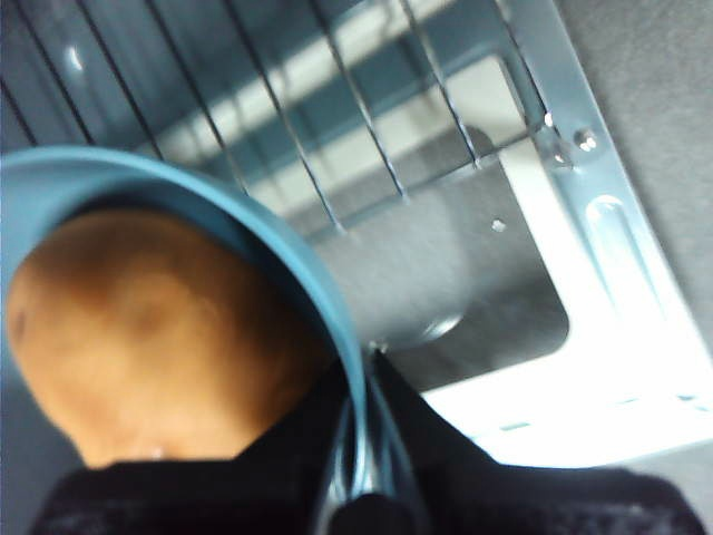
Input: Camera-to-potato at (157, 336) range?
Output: Maybe 11.7 cm.
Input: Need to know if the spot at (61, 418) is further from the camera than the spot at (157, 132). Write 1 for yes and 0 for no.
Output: 0
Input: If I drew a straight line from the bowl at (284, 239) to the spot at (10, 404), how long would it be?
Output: approx 11.5 cm
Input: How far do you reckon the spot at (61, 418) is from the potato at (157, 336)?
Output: I'd say 2.8 cm.
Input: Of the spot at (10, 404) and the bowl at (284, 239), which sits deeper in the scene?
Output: It's the spot at (10, 404).
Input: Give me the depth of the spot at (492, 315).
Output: It's roughly 22.4 cm from the lens.
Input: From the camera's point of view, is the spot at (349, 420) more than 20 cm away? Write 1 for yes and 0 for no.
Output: 0
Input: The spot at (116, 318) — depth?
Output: I'd say 11.8 cm.
